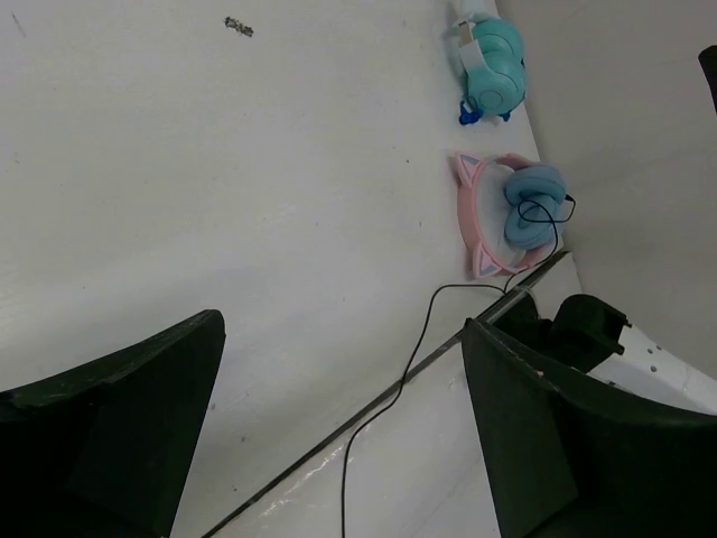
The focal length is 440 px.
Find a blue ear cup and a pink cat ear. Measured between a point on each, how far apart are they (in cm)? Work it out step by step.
Blue ear cup: pixel (539, 184), depth: about 64.6 cm
Pink cat ear: pixel (468, 163), depth: about 59.4 cm
Difference in the image plane: about 11.9 cm
Depth difference = 64.6 - 59.4 = 5.2 cm
Straight-line distance = sqrt(difference in the image plane^2 + depth difference^2) = sqrt(11.9^2 + 5.2^2) = 13.0 cm
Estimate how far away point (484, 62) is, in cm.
60.2
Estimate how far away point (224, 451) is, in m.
0.345
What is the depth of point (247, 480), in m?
0.355
